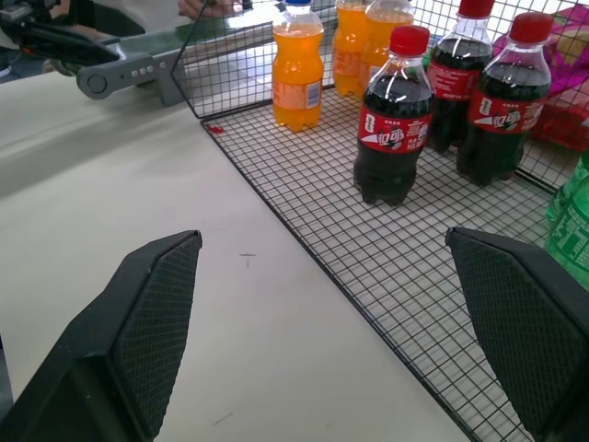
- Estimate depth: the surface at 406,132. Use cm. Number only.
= 30.6
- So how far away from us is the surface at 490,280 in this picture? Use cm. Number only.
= 8.2
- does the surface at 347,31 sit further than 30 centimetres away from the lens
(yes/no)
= yes
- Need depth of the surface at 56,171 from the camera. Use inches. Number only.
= 15.9
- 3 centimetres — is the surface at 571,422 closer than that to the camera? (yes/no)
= no
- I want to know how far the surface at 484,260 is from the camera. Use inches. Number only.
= 3.3
